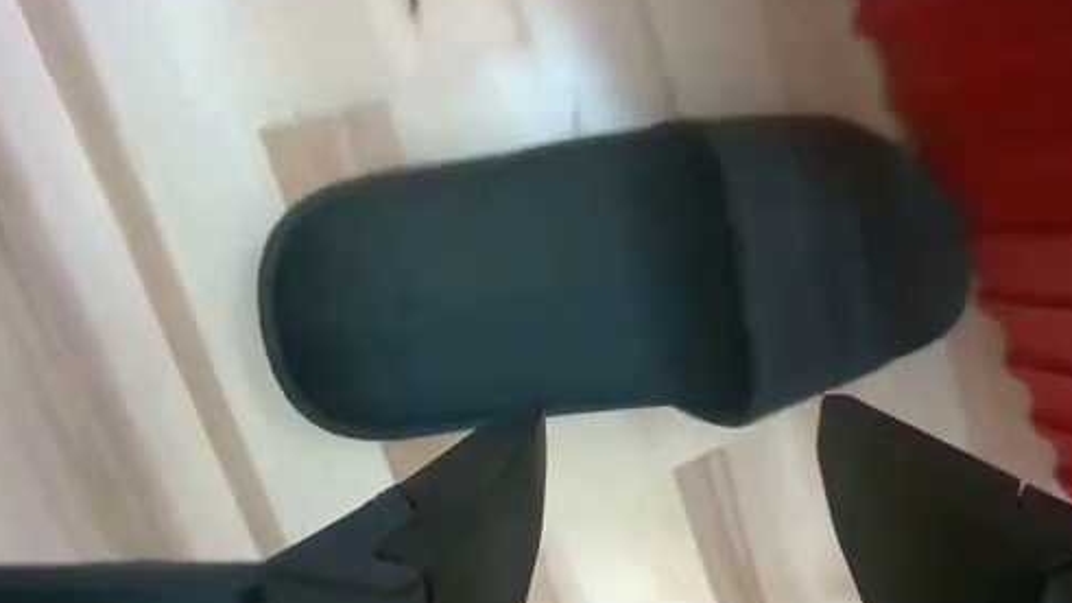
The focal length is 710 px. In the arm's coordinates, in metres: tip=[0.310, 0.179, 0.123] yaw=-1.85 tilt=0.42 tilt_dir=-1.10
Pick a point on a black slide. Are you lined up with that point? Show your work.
Black slide: at (695, 265)
Going straight down, the gripper lands at: (558, 344)
Error right in the image ~ 0.037 m
Error up in the image ~ 0.021 m
Image right, in the arm's axes = (cos(yaw), sin(yaw)) = (cos(-1.85), sin(-1.85)) = (-0.276, -0.961)
Image up, in the arm's axes = (-sin(yaw), cos(yaw)) = (0.961, -0.276)
Move = error right * image right + error up * image up = 0.037 * (-0.276, -0.961) + 0.021 * (0.961, -0.276) = (0.010, -0.041) m
New position = tip + move = (0.310, 0.179) + (0.010, -0.041) = (0.320, 0.138) m
Distance to move = sqrt(0.010**2 + (-0.041)**2) = 0.042 m
Lined up (within 0.02 m)? 0.042 >= 0.02, so no
